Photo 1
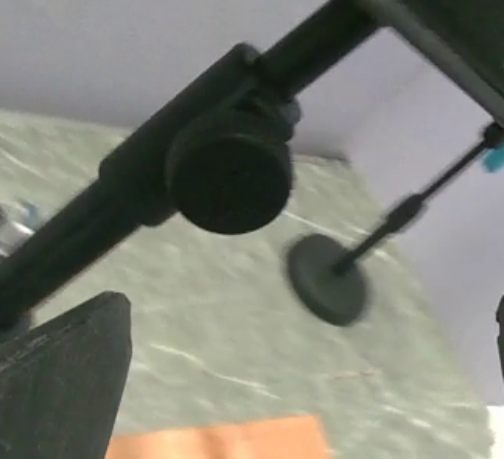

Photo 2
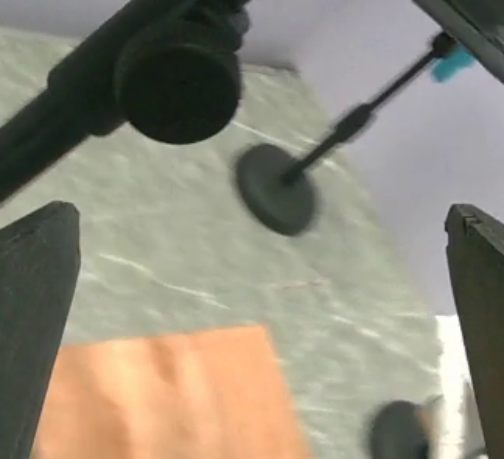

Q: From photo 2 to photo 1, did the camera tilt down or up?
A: up
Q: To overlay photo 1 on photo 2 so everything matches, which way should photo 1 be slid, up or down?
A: up
